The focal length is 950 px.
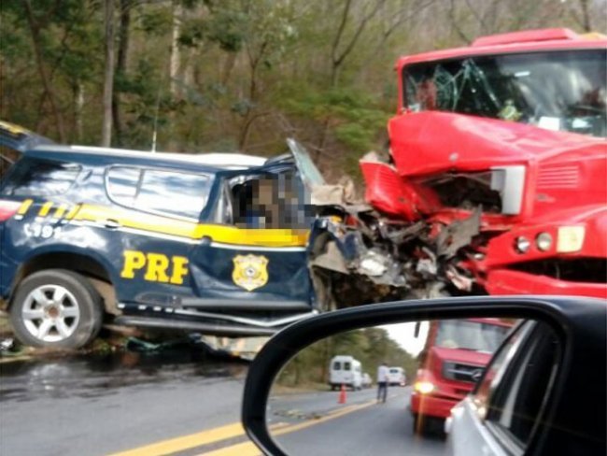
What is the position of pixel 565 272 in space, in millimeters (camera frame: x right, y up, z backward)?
(2329, -394, -8414)

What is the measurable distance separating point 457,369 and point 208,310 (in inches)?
248

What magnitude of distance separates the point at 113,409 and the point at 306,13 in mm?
19959

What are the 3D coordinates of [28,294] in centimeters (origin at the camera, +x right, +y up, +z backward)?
(-253, -62, -872)

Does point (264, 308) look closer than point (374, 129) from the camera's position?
Yes

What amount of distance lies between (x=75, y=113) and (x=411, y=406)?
18.8 m

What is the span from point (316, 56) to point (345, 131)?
16.2ft

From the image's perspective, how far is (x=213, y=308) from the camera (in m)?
8.62

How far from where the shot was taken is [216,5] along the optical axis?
17.2 meters

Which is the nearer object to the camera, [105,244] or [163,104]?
[105,244]

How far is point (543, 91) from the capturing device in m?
9.87

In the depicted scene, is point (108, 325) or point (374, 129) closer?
point (108, 325)

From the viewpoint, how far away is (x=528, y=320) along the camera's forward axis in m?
2.14

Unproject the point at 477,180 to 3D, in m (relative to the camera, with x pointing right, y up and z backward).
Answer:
(1.71, 0.46, -9.31)

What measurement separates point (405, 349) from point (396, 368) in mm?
56

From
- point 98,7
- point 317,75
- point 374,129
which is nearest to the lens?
point 98,7

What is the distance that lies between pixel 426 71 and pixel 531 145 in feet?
7.62

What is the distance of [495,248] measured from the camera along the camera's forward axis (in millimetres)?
8766

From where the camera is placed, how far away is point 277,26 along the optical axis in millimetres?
20469

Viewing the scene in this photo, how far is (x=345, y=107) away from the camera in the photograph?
2353cm

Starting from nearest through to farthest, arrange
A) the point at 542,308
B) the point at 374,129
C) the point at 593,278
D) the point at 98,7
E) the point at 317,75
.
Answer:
1. the point at 542,308
2. the point at 593,278
3. the point at 98,7
4. the point at 374,129
5. the point at 317,75

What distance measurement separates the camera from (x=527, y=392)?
2.08 m

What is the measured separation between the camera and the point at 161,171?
884cm
